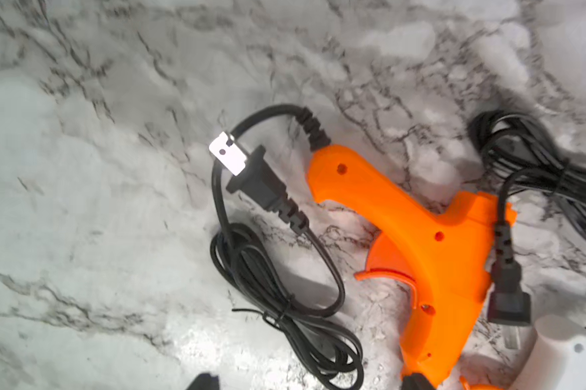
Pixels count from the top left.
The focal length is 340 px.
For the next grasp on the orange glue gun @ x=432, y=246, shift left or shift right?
My answer: right.

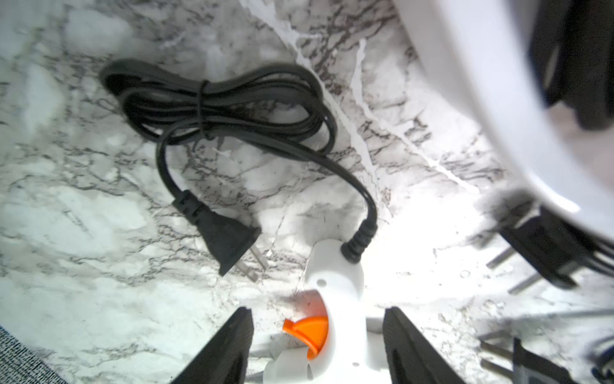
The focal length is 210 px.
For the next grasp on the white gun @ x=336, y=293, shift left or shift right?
My answer: right.

